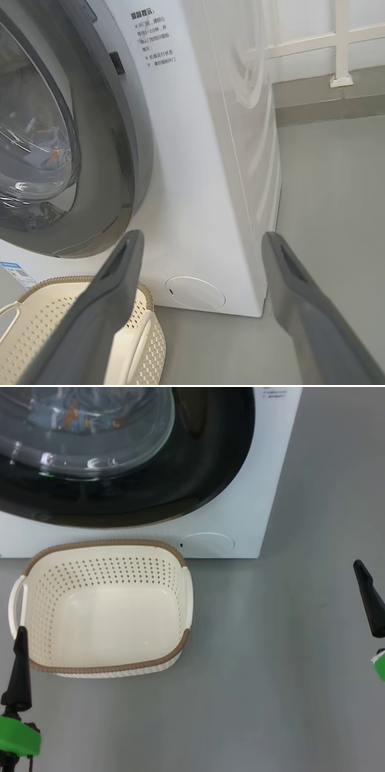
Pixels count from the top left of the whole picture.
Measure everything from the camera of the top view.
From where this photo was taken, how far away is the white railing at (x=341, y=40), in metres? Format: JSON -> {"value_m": 0.849}
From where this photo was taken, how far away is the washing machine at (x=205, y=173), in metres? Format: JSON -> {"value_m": 0.312}
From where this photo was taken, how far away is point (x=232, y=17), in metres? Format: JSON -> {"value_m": 0.337}
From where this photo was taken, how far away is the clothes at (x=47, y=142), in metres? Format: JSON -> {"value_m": 0.447}
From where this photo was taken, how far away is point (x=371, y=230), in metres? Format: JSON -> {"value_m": 0.556}
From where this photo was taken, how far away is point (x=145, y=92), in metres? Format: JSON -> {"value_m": 0.272}
